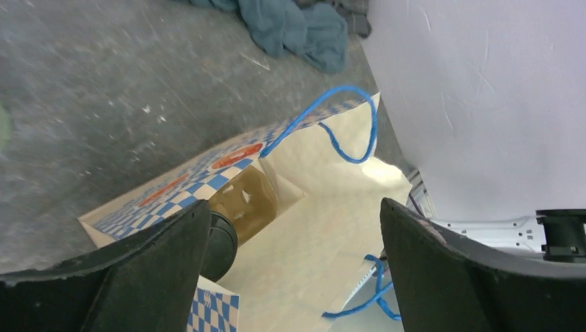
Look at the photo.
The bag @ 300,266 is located 9 in from the end effector's fingertips.
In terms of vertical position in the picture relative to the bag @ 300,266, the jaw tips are further up.
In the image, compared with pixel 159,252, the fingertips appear higher.
